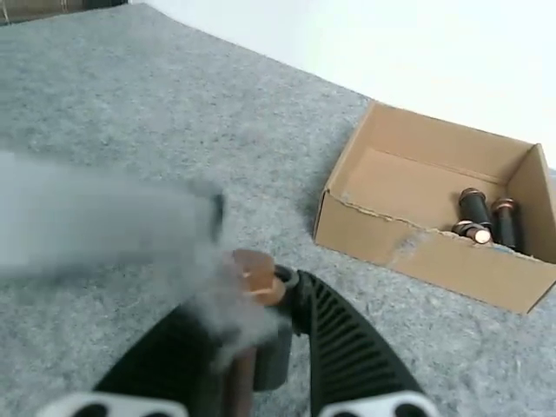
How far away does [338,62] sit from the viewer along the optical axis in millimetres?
495

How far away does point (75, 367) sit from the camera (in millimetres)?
203

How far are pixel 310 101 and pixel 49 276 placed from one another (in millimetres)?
327

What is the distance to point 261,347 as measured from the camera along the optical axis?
4.40 inches

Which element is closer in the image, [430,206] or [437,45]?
[430,206]

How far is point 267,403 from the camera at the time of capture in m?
0.198

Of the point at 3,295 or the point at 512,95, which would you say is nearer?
the point at 3,295

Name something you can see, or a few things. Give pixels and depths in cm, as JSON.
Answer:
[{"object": "box", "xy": [417, 252], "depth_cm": 25.5}]

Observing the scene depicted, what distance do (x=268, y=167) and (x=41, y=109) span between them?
0.235 meters

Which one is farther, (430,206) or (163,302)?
(430,206)

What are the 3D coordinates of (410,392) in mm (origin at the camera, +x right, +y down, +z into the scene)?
(24, 36, 78)

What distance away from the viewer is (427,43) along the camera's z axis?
0.422 metres

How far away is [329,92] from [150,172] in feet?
0.836

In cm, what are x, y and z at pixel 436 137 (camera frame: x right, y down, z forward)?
(13.6, -6.5, 36.0)

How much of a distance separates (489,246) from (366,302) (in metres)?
0.081

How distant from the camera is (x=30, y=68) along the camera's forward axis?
0.451 metres

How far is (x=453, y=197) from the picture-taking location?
1.126 ft

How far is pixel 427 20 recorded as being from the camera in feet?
1.349
